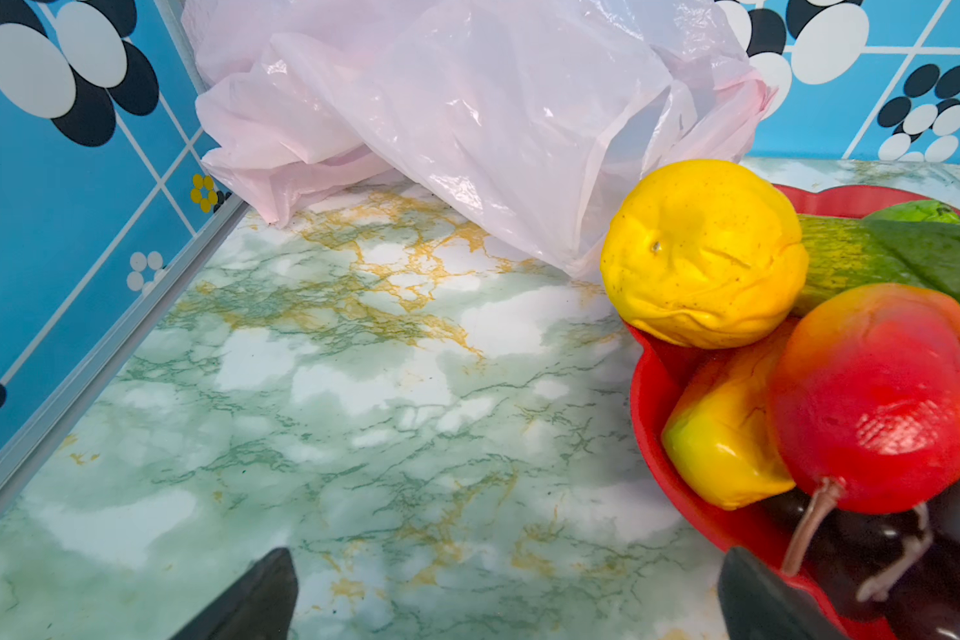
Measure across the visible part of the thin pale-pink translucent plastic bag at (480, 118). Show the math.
Real span ≈ 32.1 cm
Endpoints: (200, 118), (759, 118)
Apparent span = 759 - 200 = 559 px
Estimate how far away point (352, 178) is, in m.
0.340
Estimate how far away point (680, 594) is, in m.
0.166
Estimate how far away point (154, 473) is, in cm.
20.1
